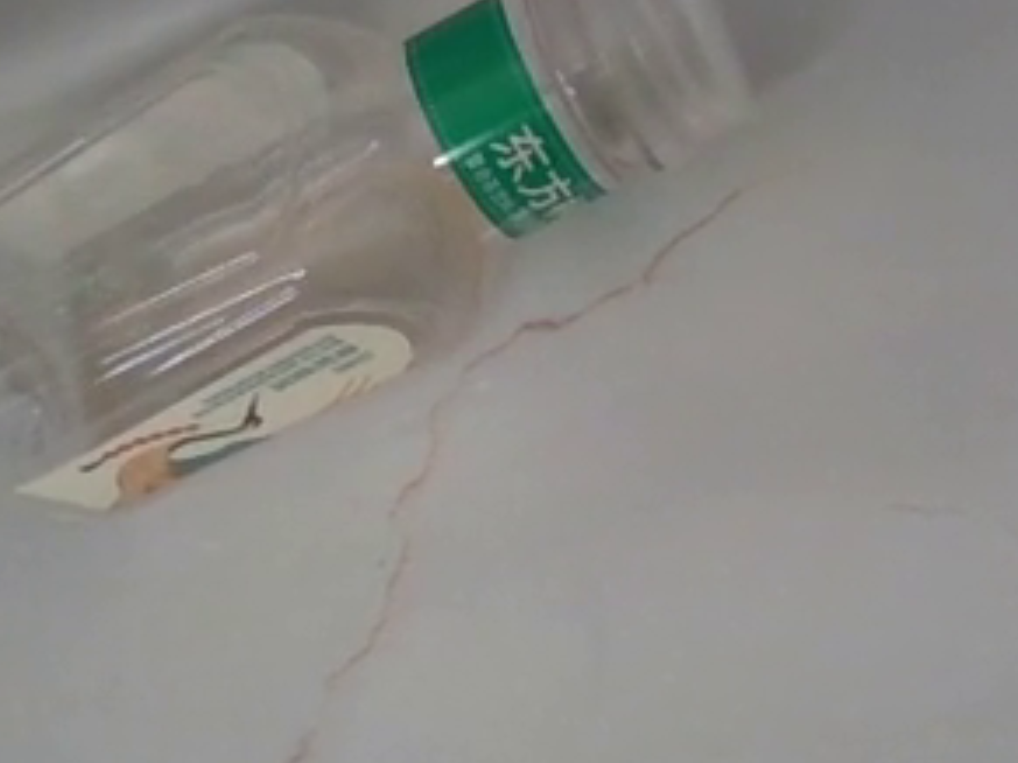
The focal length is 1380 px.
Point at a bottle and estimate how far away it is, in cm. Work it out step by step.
Position in the image: (257, 239)
Endpoints: (214, 38), (384, 380)
Size in pixels = √((384 - 214)² + (380 - 38)²) = 382 px
Physical size ≈ 6.8 cm
Depth = focal length · physical size / size in pixels = 1380 · 6.8 / 382 = 24.6 cm
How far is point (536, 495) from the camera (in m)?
0.26
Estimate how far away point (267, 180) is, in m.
0.23
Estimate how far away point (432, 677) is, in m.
0.26
